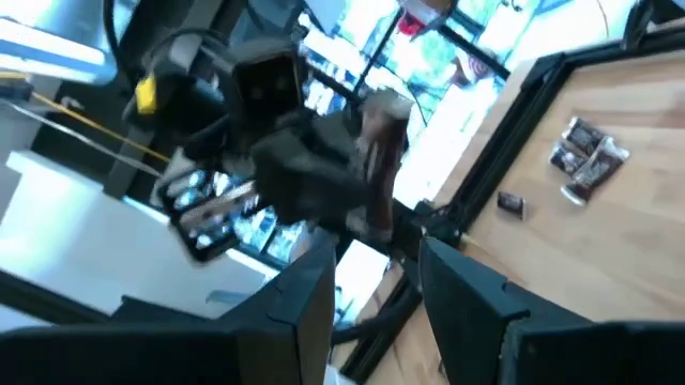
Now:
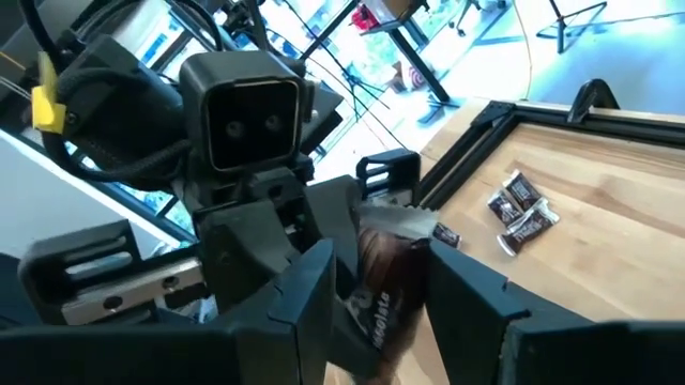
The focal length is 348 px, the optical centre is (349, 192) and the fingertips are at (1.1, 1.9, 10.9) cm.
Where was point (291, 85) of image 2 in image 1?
[288, 57]
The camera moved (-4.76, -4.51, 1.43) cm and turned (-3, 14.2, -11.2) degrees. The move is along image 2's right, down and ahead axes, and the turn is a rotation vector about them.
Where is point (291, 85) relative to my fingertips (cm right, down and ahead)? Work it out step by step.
Match in image 1: (288, 57)
Lens distortion: small
Corrected for the turn = (288, 57) rotated by (3, -14.2, 11.2) degrees = (224, 6)
Disparity in y = 6 - 85 = -79 px
Pixels from centre = 6 - 192 = -186 px
Depth = (focal length * move down - pixels from centre * move ahead) / disparity = (348 * (-4.51) - (-186) * 1.43) / (-79) = (-1569.48 - (-265.98)) / (-79) = -1303.5 / (-79) = 16.5 cm
Right of the camera = (x - centre x) * depth / focal length = (291 - 349) * 16.5 / 348 = -2.8 cm
Down from the camera = (y - centre y) * depth / focal length = (85 - 192) * 16.5 / 348 = -5.1 cm
From the fingertips = (right, down, depth) - fingertips = (-2.8, -5.1, 16.5) - (1.1, 1.9, 10.9) = (-3.9, -7.0, 5.6) cm
Between the fingers? no
